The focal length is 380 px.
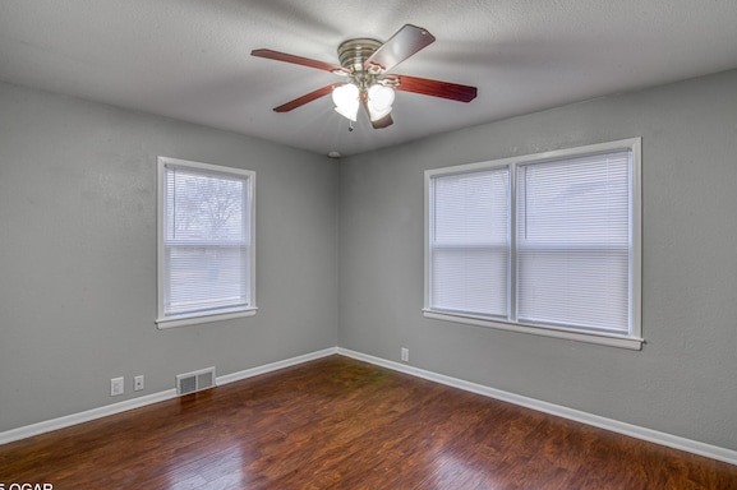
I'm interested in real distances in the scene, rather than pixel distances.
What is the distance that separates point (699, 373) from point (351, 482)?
2.41m

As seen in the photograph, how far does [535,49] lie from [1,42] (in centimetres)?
306

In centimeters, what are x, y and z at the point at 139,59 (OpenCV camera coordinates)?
(-141, -115, 234)

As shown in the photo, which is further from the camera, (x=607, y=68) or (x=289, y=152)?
(x=289, y=152)

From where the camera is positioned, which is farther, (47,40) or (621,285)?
(621,285)

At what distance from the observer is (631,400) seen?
2805mm

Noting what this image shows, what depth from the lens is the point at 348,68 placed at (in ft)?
7.08

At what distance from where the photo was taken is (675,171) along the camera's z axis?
2.66m

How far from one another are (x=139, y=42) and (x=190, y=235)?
72.6 inches

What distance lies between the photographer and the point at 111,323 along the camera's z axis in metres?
3.12

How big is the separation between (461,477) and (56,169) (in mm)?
3580

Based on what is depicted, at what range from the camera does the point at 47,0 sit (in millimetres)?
1776

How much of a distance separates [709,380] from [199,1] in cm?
377

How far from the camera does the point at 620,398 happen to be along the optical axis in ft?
9.35

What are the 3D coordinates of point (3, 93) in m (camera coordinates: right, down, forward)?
(-2.56, -1.06, 2.64)

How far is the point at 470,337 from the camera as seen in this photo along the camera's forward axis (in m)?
3.67

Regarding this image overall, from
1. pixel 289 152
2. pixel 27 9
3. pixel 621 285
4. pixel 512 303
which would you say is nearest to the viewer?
pixel 27 9

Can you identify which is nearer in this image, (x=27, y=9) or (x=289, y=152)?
(x=27, y=9)

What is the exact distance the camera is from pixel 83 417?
2960mm

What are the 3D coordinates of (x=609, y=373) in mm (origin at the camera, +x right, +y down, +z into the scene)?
(1836, 976, 2899)

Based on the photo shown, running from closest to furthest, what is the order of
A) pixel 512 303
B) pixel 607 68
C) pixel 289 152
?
pixel 607 68 → pixel 512 303 → pixel 289 152

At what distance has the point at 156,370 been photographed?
3360 mm

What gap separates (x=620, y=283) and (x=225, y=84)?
3276 mm
